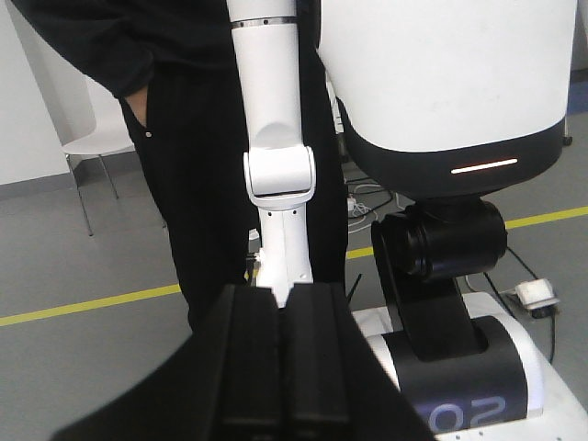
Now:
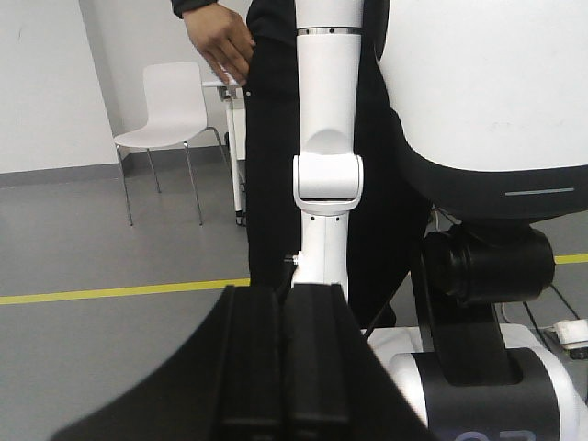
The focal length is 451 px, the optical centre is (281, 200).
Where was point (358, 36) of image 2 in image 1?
[294, 25]
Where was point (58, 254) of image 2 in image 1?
[15, 274]
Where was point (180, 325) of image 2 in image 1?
[152, 333]
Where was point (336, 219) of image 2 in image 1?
[293, 212]
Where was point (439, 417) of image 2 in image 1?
[413, 394]
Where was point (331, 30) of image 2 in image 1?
[265, 21]
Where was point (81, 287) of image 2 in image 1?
[43, 305]
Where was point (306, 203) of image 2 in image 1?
[261, 200]
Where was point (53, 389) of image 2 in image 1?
[25, 414]
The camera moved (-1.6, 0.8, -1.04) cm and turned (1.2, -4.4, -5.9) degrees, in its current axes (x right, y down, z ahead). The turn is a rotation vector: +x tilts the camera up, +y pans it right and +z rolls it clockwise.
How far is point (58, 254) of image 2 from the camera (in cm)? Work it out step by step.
Same point in image 1: (15, 274)
Lens distortion: small
Corrected for the turn = (15, 274) rotated by (-1.2, 4.4, 5.9) degrees = (53, 255)
Parallax in x = 53 - 58 = -5 px, too small to triangulate
Depth by eye ≈ 242.0 cm
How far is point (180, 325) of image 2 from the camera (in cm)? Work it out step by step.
Same point in image 1: (152, 333)
Lens distortion: small
Corrected for the turn = (152, 333) rotated by (-1.2, 4.4, 5.9) degrees = (175, 329)
Parallax in x = 175 - 180 = -5 px, too small to triangulate
Depth by eye ≈ 173.6 cm
